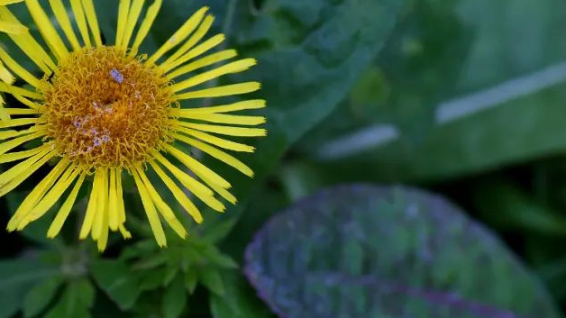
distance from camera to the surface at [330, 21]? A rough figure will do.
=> 16 cm
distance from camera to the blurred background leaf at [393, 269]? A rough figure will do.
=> 17 cm
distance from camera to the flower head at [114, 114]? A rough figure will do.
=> 14 cm
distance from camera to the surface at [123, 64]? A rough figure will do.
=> 14 cm
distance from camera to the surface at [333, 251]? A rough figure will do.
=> 16 cm
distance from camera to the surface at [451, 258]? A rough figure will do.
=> 17 cm
